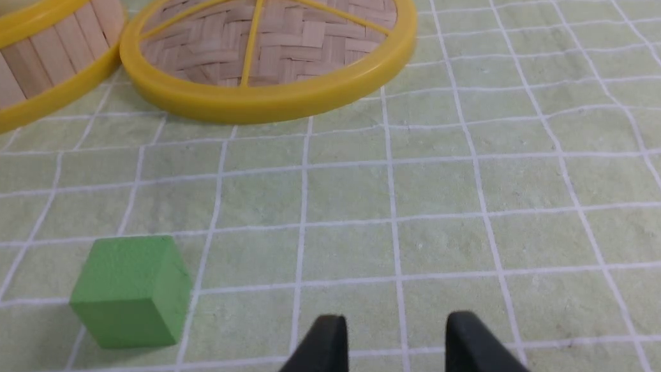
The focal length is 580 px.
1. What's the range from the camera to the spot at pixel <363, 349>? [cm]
It's 24.7cm away.
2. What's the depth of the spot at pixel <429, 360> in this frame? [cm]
The spot at pixel <429, 360> sits about 23.9cm away.
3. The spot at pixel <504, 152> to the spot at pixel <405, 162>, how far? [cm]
Best guess: 5.8cm.
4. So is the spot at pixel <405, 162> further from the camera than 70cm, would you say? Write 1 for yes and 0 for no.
0
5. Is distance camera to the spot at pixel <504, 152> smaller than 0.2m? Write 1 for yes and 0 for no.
0
